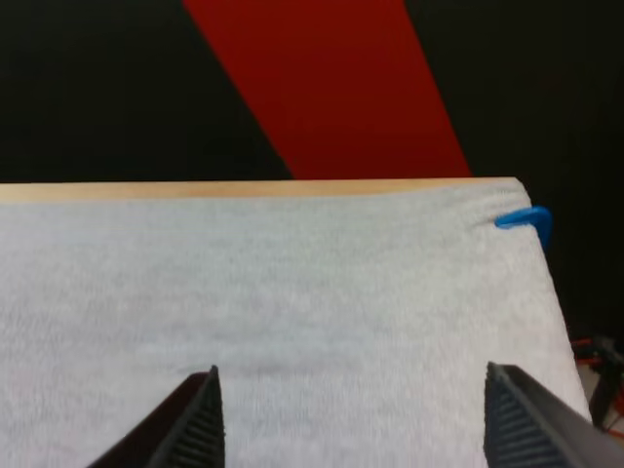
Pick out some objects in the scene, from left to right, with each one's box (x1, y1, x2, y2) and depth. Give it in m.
1. white cloth: [0, 181, 587, 468]; 0.516 m
2. blue plastic clip: [494, 206, 553, 249]; 0.609 m

